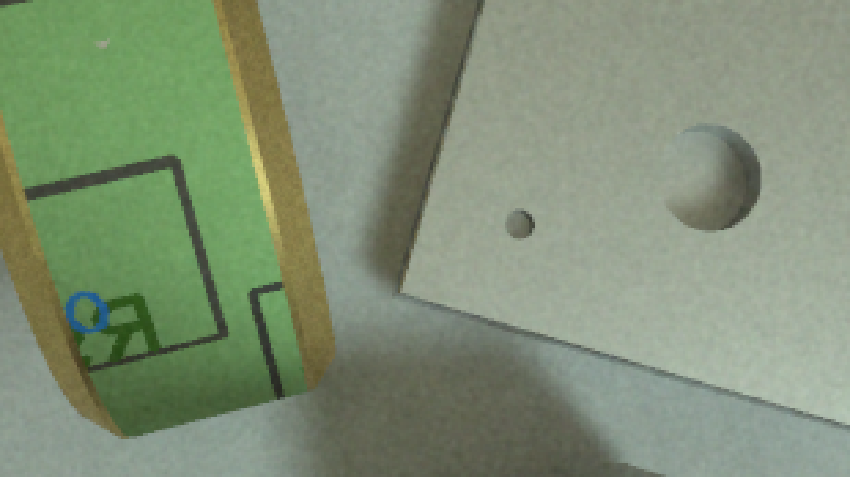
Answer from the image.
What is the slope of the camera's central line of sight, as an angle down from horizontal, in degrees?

82

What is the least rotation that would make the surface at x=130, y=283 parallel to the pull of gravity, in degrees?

57

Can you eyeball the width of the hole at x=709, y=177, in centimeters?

2

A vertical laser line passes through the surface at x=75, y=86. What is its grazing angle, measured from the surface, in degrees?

87

